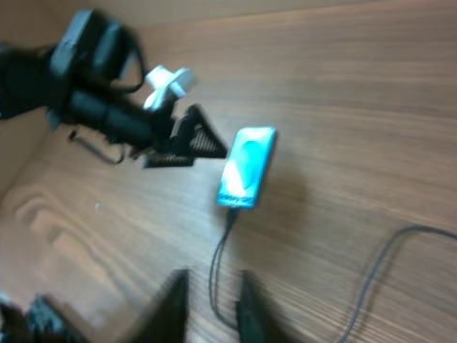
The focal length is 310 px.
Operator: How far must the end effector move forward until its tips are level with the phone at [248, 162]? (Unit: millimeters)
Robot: around 398 millimeters
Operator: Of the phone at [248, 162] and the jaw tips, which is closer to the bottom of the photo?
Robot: the jaw tips
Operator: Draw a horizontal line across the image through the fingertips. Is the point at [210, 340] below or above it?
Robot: below
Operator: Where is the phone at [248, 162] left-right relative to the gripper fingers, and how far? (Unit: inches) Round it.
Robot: 2 inches right
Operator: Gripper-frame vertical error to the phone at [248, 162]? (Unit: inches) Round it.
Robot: 5 inches down
